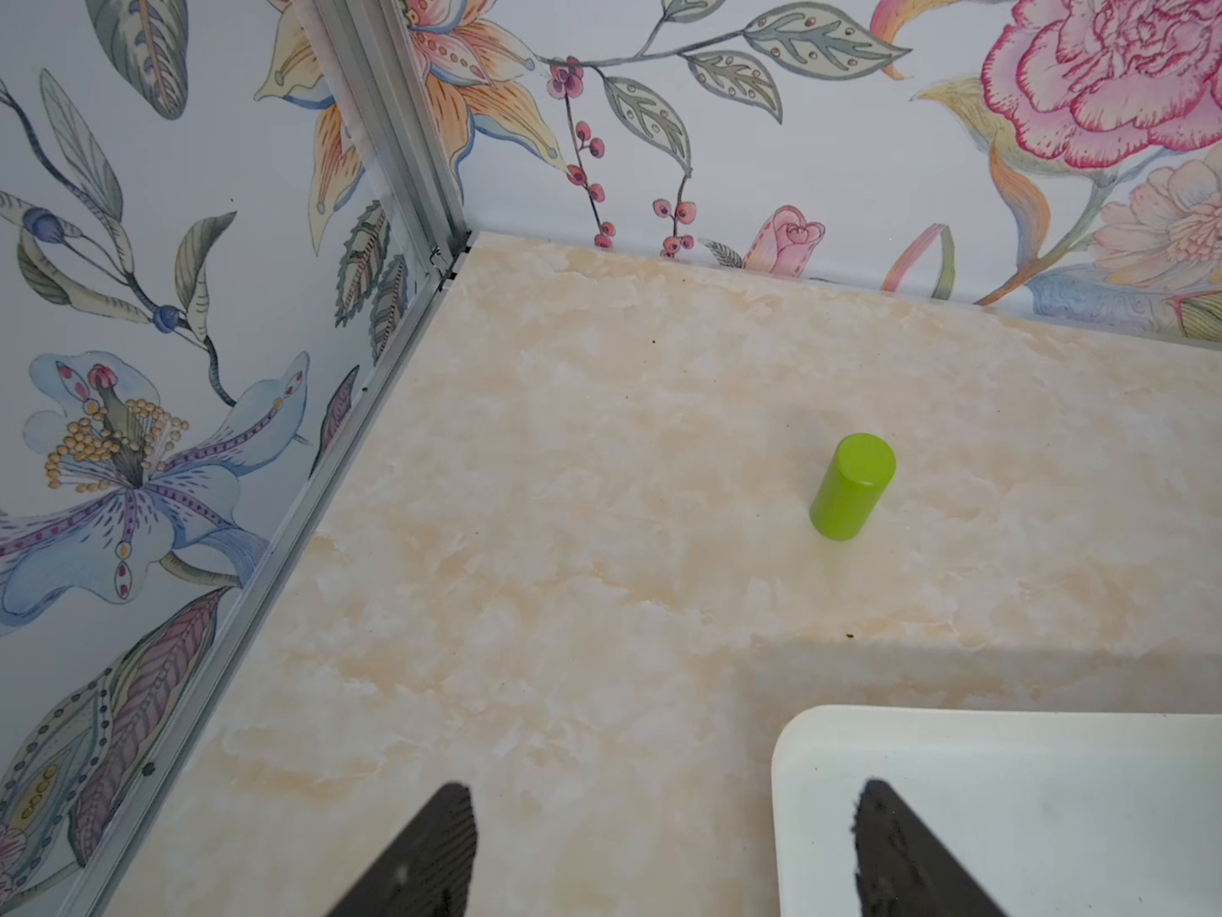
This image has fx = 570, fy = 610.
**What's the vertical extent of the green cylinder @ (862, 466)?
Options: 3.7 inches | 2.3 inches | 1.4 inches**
2.3 inches

